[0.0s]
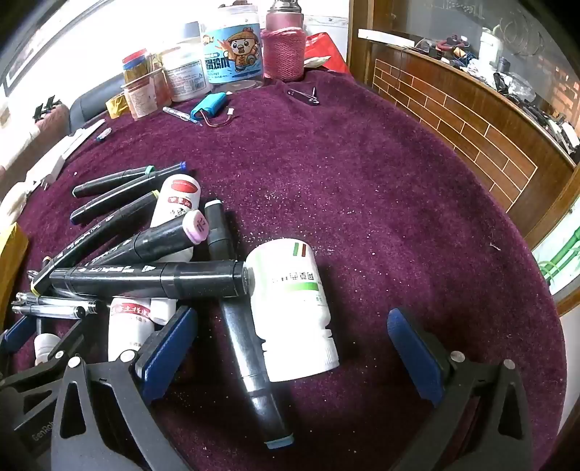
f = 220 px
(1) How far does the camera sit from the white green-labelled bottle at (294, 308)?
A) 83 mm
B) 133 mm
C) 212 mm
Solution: A) 83 mm
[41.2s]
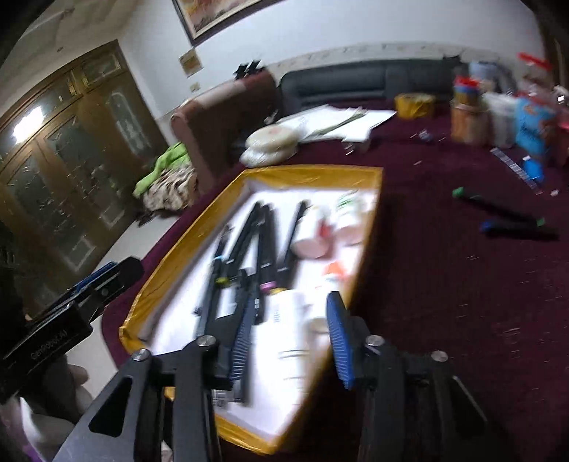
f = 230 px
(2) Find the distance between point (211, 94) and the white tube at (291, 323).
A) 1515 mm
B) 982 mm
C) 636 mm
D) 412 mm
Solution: A) 1515 mm
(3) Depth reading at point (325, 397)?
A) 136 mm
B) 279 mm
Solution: A) 136 mm
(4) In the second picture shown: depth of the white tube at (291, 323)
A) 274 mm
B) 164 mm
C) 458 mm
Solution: B) 164 mm
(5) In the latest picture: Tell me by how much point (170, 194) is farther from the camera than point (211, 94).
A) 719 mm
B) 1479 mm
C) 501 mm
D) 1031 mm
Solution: C) 501 mm
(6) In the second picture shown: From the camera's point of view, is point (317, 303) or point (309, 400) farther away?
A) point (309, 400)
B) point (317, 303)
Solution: B) point (317, 303)
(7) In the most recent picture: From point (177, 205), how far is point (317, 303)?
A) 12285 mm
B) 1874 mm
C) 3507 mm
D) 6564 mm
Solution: B) 1874 mm
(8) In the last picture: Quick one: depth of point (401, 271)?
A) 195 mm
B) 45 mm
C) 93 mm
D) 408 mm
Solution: A) 195 mm
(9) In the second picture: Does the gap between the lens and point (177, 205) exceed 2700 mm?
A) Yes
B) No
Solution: B) No
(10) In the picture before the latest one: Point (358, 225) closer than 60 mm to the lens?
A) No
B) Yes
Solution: A) No
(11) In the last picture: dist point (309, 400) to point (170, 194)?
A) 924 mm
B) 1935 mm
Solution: B) 1935 mm
